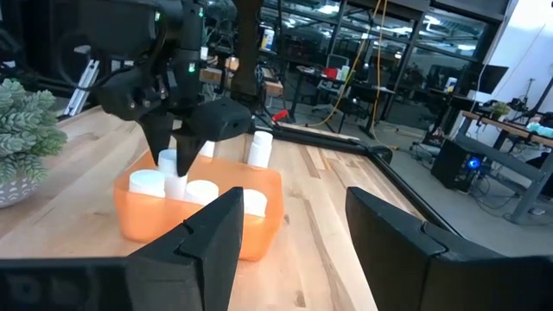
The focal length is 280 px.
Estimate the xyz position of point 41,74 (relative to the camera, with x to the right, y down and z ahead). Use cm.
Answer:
(-60.1, -20.8, 72.1)

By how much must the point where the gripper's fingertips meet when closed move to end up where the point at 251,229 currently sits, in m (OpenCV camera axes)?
(-0.034, 0.061, 0.192)

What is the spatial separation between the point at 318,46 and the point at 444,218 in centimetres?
367.1

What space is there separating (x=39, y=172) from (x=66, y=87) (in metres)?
0.518

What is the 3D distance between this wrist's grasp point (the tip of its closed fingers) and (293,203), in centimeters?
37.2

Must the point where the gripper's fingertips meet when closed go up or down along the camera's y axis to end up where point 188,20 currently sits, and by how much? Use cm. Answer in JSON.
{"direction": "up", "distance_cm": 15.3}

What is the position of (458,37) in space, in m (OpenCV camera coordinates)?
(2.635, -1.682, 3.983)

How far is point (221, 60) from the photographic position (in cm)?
177.4

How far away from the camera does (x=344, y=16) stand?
370.4 cm

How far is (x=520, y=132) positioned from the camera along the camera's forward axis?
7.547ft

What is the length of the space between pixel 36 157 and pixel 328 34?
3.959 m

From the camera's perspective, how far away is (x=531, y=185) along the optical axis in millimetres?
2426

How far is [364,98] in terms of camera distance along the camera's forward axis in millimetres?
3620

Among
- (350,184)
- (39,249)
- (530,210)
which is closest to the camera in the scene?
(39,249)

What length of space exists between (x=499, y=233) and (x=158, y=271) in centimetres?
290.0

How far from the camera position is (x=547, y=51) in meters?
3.459

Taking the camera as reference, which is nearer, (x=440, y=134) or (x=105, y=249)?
(x=105, y=249)

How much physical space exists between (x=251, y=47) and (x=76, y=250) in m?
0.485

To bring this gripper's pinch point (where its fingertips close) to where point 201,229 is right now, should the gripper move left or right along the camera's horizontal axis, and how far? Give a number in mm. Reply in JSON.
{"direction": "left", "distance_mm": 29}

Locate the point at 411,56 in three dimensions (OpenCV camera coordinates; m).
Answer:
(1.967, -1.411, 3.999)

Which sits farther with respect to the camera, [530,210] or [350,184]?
[530,210]

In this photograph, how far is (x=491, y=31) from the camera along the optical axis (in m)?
3.929

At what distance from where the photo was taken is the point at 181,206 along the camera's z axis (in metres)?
0.293

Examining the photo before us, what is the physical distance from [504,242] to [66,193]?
274.3cm

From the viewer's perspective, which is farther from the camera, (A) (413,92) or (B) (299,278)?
(A) (413,92)

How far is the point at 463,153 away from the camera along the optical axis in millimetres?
2771

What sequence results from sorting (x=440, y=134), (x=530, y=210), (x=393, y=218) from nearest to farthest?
(x=393, y=218) → (x=530, y=210) → (x=440, y=134)
